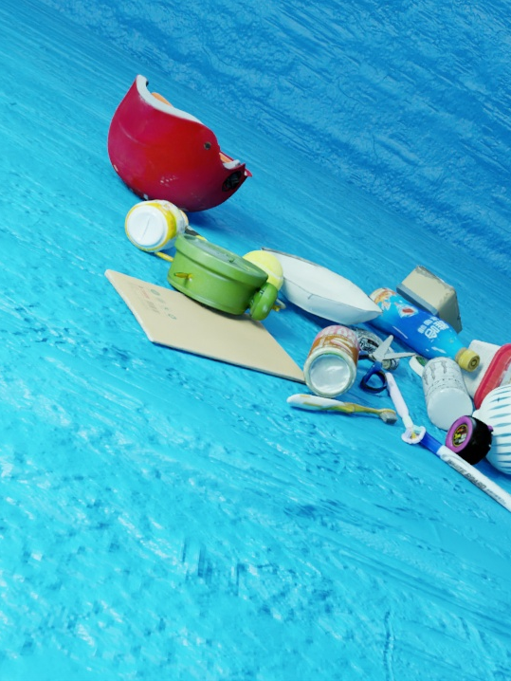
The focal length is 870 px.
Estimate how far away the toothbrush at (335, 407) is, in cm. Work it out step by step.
Edges: (286, 399), (397, 418)
Real span parallel to the image plane ≈ 12.4 cm
Span in pixels = √((397 - 286)² + (418 - 399)²) = 113 px
Distance from the camera = focal length × real span / span in pixels = 870 × 12.4 / 113 = 95.5 cm
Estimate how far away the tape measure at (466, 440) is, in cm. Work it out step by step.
Edges: (451, 425), (489, 451)
Real span parallel to the image plane ≈ 5.5 cm
Span in pixels = √((489 - 451)² + (451 - 425)²) = 46 px
Distance from the camera = focal length × real span / span in pixels = 870 × 5.5 / 46 = 104.0 cm
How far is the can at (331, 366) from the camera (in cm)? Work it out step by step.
Edges: (331, 325), (332, 398)
Real span parallel to the image plane ≈ 8.5 cm
Span in pixels = √((332 - 331)² + (398 - 325)²) = 73 px
Distance from the camera = focal length × real span / span in pixels = 870 × 8.5 / 73 = 101.3 cm
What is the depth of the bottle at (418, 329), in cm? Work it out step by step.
Edges: (370, 298), (479, 364)
Real span parallel to the image plane ≈ 19.6 cm
Span in pixels = √((479 - 370)² + (364 - 298)²) = 127 px
Distance from the camera = focal length × real span / span in pixels = 870 × 19.6 / 127 = 134.3 cm
